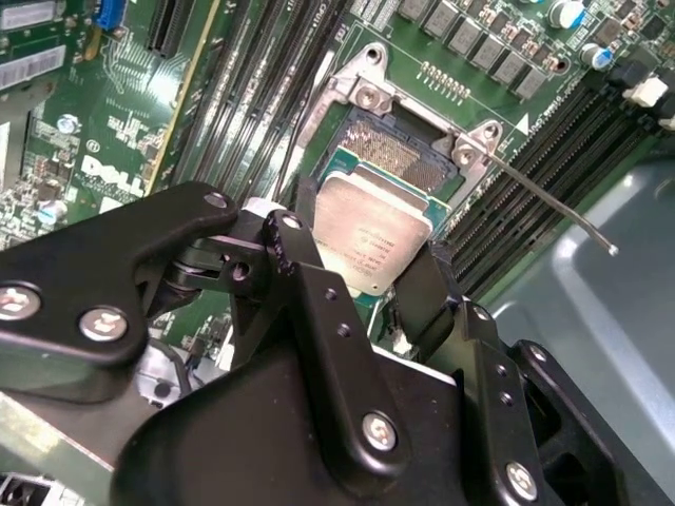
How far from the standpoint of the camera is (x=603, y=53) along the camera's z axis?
0.14 m

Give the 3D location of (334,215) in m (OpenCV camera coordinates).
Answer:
(0.000, -0.012, 0.142)

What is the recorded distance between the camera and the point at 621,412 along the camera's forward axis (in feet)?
0.46

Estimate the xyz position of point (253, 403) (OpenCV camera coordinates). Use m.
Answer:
(-0.013, 0.024, 0.064)

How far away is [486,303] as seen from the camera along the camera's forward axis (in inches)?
8.56

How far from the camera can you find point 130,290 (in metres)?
0.07

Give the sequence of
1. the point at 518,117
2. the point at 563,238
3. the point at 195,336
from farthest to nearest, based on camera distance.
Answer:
the point at 195,336, the point at 563,238, the point at 518,117

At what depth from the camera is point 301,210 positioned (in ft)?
0.41

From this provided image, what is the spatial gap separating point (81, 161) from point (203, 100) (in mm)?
64

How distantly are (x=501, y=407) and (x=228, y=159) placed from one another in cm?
13.8

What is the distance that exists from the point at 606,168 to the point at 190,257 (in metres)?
0.17

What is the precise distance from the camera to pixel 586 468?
8.8cm

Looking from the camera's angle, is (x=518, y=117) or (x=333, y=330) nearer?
(x=333, y=330)

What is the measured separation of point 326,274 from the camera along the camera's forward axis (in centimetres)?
9.3

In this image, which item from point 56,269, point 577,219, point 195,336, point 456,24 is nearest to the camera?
point 56,269

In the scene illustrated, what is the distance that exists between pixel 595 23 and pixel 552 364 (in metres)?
0.12

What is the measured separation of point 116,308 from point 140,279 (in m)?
0.02

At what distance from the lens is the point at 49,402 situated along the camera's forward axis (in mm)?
58

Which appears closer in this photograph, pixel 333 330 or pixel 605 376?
pixel 333 330

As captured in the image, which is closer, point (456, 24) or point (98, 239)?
point (98, 239)

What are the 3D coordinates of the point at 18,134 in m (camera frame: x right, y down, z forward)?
(-0.127, -0.047, 0.165)

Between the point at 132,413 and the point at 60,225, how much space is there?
0.17 m

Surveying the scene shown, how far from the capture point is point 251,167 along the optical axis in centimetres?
17.5
